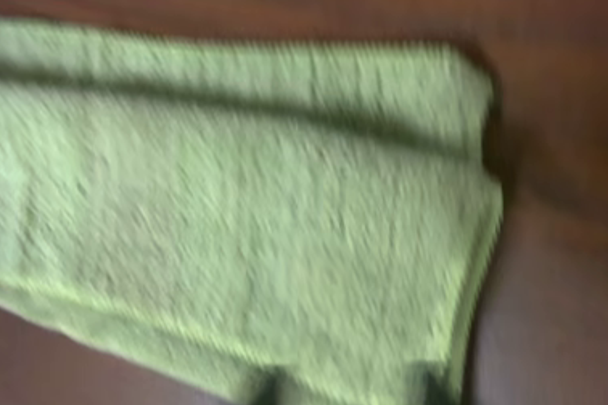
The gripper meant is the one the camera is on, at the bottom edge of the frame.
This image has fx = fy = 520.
tool tip to the green cloth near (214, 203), distance please
Report lengths in cm. Reply in plain English.
=> The fingertips are 10.4 cm from the green cloth.
